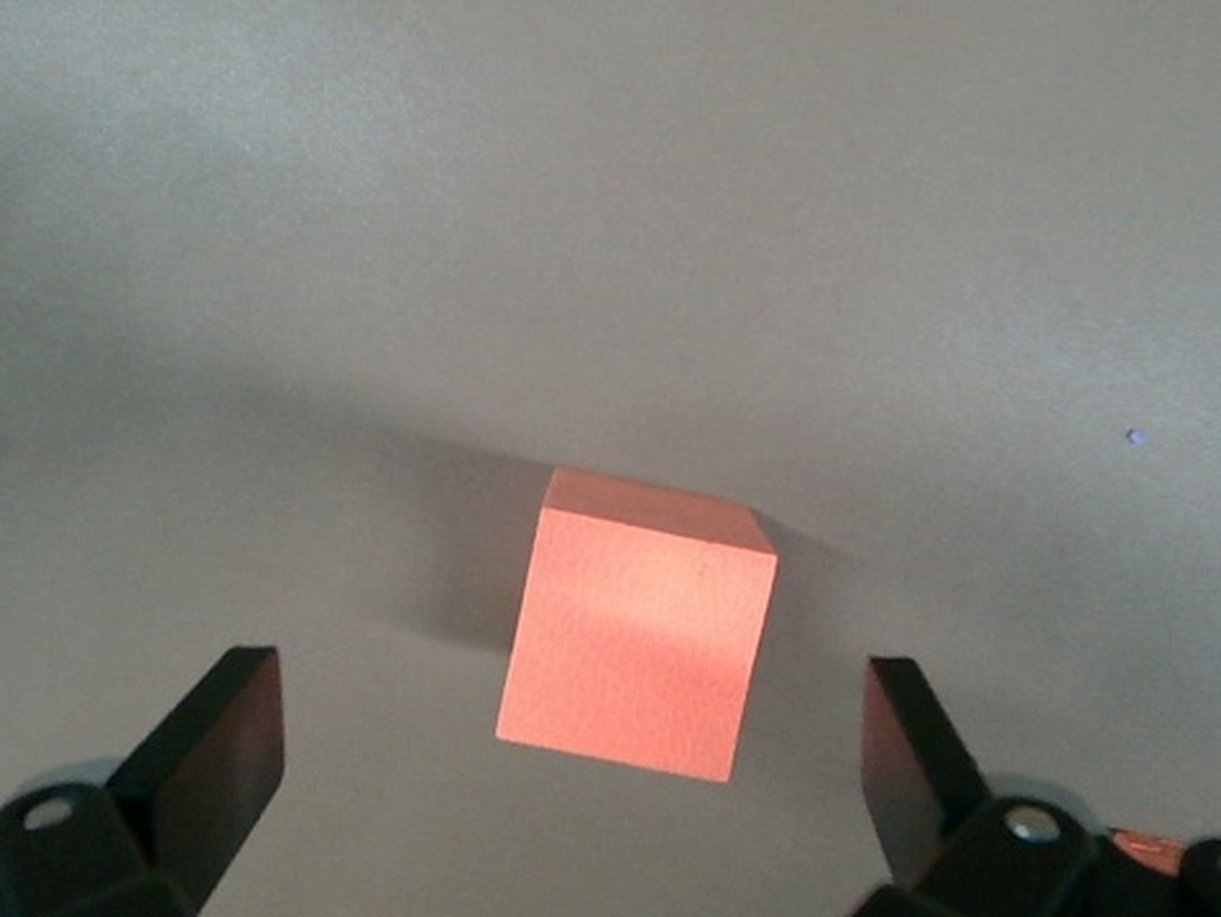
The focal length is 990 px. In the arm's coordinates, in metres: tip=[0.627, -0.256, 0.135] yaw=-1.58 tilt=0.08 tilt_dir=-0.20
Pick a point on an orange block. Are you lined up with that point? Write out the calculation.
Orange block: pixel (634, 619)
Going straight down, the gripper lands at: (590, 581)
Error right in the image ≈ 0.011 m
Error up in the image ≈ -0.010 m
Image right, in the arm's axes = (cos(yaw), sin(yaw)) = (cos(-1.58), sin(-1.58)) = (-0.009, -1.000)
Image up, in the arm's axes = (-sin(yaw), cos(yaw)) = (1.000, -0.009)
Move = error right · image right + error up · image up = 0.011 · (-0.009, -1.000) + (-0.010) · (1.000, -0.009) = (-0.010, -0.011) m
New position = tip + move = (0.627, -0.256) + (-0.010, -0.011) = (0.617, -0.267) m
Length of the move = √((-0.010)² + (-0.011)²) = 0.015 m
Lined up (within 0.02 m)? 0.015 < 0.02, so yes
